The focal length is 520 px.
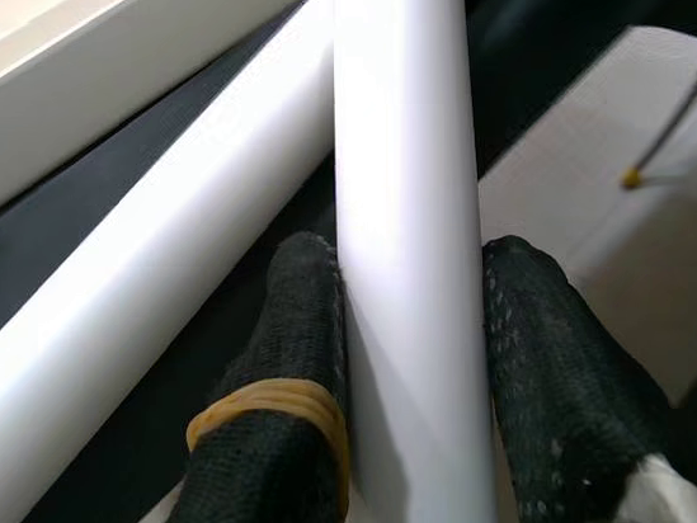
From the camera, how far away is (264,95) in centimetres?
11.6

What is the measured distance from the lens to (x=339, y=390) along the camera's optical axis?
6.9cm

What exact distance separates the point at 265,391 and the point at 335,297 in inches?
0.98

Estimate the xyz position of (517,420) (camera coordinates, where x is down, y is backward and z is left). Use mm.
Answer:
(21, -68, -22)

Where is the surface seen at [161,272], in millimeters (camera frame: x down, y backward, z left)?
(2, -104, 38)

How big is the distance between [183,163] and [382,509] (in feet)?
0.258

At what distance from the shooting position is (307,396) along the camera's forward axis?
61 millimetres

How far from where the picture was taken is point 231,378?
6.7cm

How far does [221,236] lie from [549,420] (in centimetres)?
7.5

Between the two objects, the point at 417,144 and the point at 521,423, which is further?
the point at 417,144

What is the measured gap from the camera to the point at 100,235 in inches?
4.22

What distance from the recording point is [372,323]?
3.25 inches

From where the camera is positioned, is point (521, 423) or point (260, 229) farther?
point (260, 229)

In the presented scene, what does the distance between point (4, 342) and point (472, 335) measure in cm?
8.8

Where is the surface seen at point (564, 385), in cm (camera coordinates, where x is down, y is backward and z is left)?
(1.5, -6.1, -2.6)

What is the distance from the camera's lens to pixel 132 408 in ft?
0.371

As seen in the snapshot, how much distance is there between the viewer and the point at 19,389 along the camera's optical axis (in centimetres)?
9.6

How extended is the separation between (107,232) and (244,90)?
1.73 inches

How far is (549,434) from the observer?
6.1 cm

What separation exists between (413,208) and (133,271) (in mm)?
57
